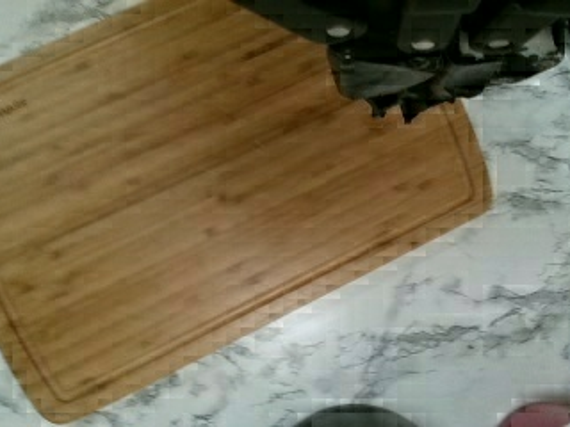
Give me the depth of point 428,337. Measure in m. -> It's about 0.459 metres away.
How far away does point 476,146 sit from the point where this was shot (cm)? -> Depth: 46.3 centimetres.
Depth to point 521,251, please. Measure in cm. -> Point 521,251 sits about 47.1 centimetres away.
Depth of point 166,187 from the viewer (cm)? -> Depth: 44.9 centimetres.
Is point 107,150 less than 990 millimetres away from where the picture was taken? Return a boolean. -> true
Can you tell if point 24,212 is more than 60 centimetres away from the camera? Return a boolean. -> false
